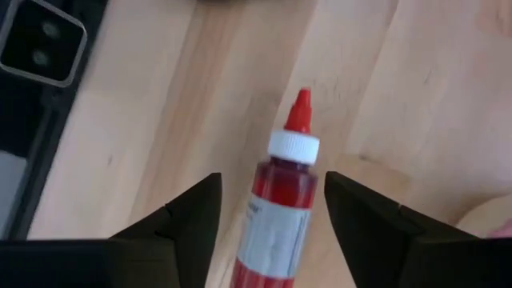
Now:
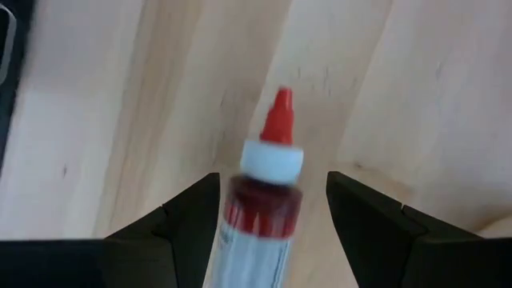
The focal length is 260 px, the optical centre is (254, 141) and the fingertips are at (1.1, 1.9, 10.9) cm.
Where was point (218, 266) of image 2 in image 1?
[246, 233]
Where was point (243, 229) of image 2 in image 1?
[271, 200]
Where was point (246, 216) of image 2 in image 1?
[273, 189]
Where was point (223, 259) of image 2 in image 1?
[252, 227]
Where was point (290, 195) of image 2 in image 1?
[309, 174]
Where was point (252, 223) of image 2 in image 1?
[278, 195]
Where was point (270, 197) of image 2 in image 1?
[292, 174]
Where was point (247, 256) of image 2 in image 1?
[273, 222]
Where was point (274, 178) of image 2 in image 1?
[296, 159]
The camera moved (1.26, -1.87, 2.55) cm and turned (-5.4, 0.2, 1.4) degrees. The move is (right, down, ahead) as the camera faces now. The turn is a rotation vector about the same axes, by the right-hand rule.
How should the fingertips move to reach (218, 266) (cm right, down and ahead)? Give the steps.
In image 1: (246, 233)
Lens distortion: small
Corrected for the turn = (246, 233) rotated by (5.4, -0.2, -1.4) degrees = (247, 206)
Disparity in y = 206 - 266 = -60 px
Pixels from centre = 206 - 141 = 65 px
Depth = (focal length * move down - pixels from centre * move ahead) / disparity = (260 * (-1.87) - 65 * 2.55) / (-60) = (-486.2 - 165.75) / (-60) = -651.95 / (-60) = 10.9 cm
Right of the camera = (x - centre x) * depth / focal length = (218 - 254) * 10.9 / 260 = -1.5 cm
Down from the camera = (y - centre y) * depth / focal length = (266 - 141) * 10.9 / 260 = 5.2 cm
From the fingertips = (right, down, depth) - fingertips = (-1.5, 5.2, 10.9) - (1.1, 1.9, 10.9) = (-2.6, 3.3, 0.0) cm
Between the fingers? no
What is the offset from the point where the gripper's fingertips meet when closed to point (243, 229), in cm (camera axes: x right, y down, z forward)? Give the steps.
In image 1: (271, 200)
Lens distortion: small
Corrected for the turn = (271, 200) rotated by (5.4, -0.2, -1.4) degrees = (271, 174)
Disparity in y = 174 - 229 = -55 px
Pixels from centre = 174 - 141 = 33 px
Depth = (focal length * move down - pixels from centre * move ahead) / disparity = (260 * (-1.87) - 33 * 2.55) / (-55) = (-486.2 - 84.15) / (-55) = -570.35 / (-55) = 10.4 cm
Right of the camera = (x - centre x) * depth / focal length = (243 - 254) * 10.4 / 260 = -0.4 cm
Down from the camera = (y - centre y) * depth / focal length = (229 - 141) * 10.4 / 260 = 3.5 cm
From the fingertips = (right, down, depth) - fingertips = (-0.4, 3.5, 10.4) - (1.1, 1.9, 10.9) = (-1.5, 1.6, -0.5) cm
Between the fingers? maybe
